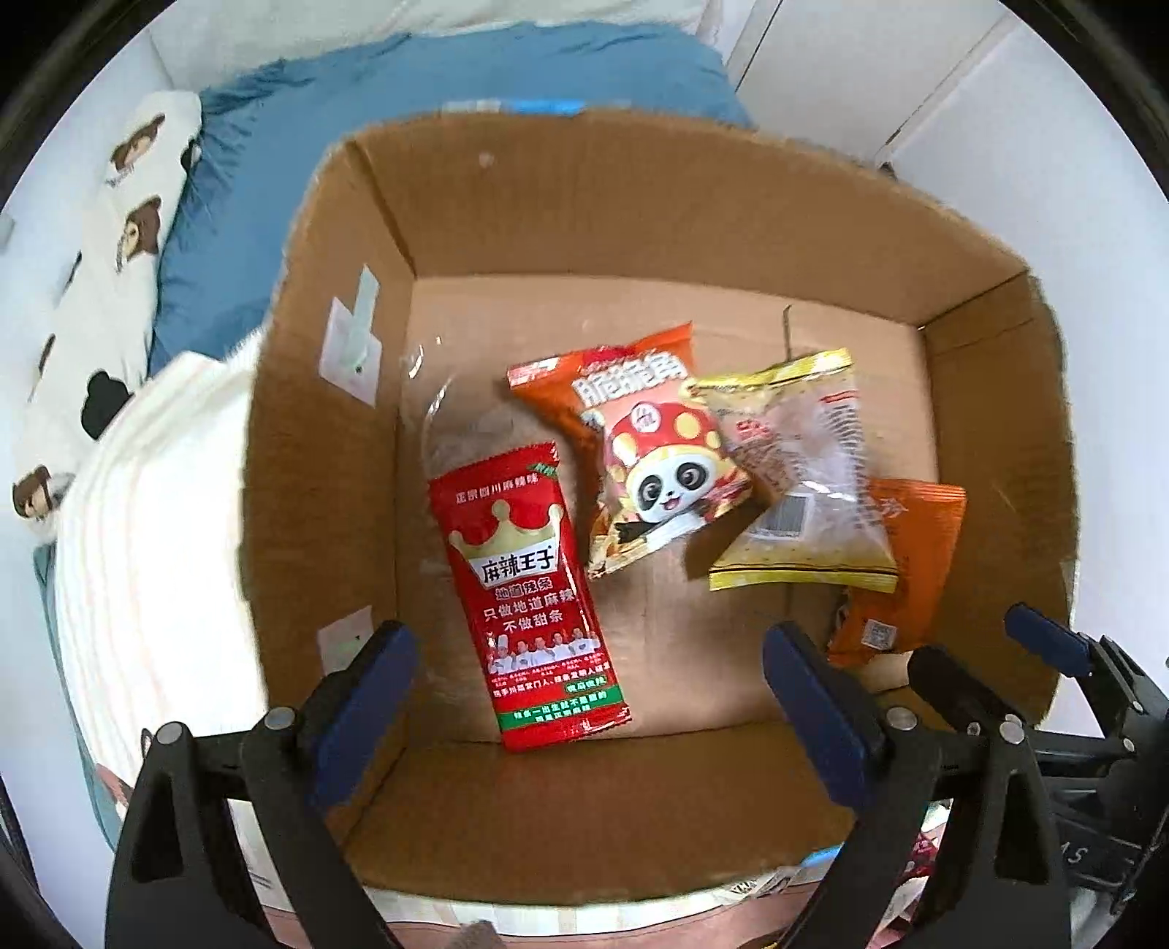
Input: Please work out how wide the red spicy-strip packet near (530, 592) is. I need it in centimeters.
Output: About 5.6 centimeters across.
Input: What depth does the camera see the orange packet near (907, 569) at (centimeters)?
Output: Approximately 18.8 centimeters.
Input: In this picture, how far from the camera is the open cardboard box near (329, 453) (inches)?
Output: I'd say 5.3 inches.
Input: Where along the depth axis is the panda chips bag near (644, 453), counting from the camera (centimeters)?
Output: Maybe 17.3 centimeters.
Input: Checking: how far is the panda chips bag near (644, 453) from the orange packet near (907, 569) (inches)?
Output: roughly 6.1 inches
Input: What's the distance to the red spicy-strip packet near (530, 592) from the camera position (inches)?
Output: Its depth is about 7.4 inches.
